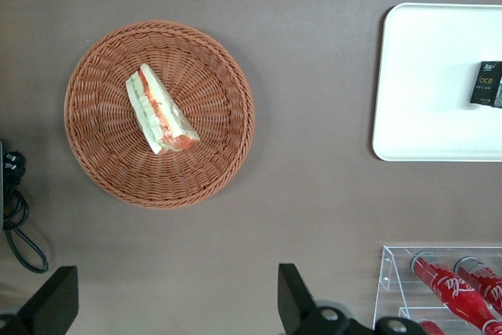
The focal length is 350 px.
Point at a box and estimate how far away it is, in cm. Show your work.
Location: (495, 83)
Endpoints: (489, 105), (497, 61)
Size in pixels = sqrt((497 - 489)^2 + (105 - 61)^2) = 45 px
True size ≈ 7.2 cm
Distance from the camera = focal length * true size / size in pixels = 350 * 7.2 / 45 = 56.0 cm
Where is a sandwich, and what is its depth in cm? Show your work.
Location: (159, 111)
Endpoints: (139, 124), (172, 101)
Size in pixels = sqrt((172 - 139)^2 + (124 - 101)^2) = 40 px
True size ≈ 5.9 cm
Distance from the camera = focal length * true size / size in pixels = 350 * 5.9 / 40 = 51.6 cm
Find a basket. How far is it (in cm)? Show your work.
Location: (101, 143)
Endpoints: (64, 114), (254, 114)
Size in pixels = 254 - 64 = 190 px
True size ≈ 29.3 cm
Distance from the camera = focal length * true size / size in pixels = 350 * 29.3 / 190 = 54.0 cm
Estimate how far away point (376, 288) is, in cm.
67.3
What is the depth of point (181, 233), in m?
0.638
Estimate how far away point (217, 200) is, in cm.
62.7
